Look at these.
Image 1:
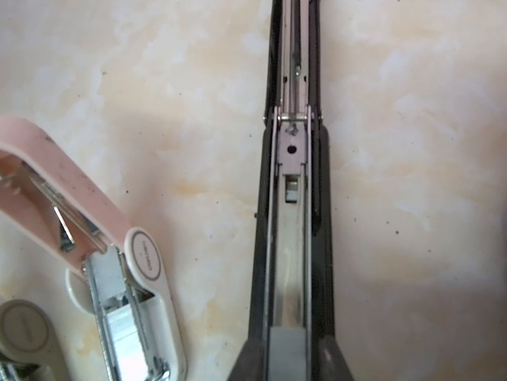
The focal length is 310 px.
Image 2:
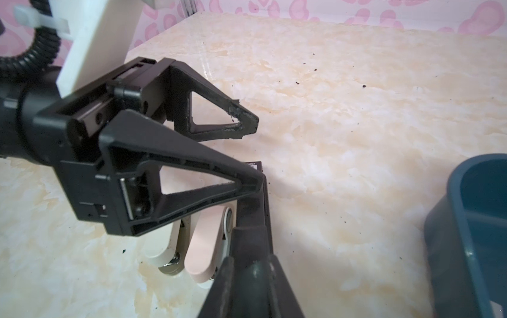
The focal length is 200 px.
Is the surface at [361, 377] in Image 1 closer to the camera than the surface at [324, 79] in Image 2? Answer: Yes
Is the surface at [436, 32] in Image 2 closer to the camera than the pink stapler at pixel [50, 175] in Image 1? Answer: No
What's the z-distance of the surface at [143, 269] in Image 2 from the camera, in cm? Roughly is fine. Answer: 19 centimeters
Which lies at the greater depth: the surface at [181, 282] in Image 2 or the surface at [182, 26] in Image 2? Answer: The surface at [182, 26] in Image 2
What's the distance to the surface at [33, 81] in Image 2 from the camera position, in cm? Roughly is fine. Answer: 10 centimeters
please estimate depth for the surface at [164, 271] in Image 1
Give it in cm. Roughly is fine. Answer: 15 centimeters
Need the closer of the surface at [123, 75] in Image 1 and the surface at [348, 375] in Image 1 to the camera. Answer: The surface at [348, 375] in Image 1
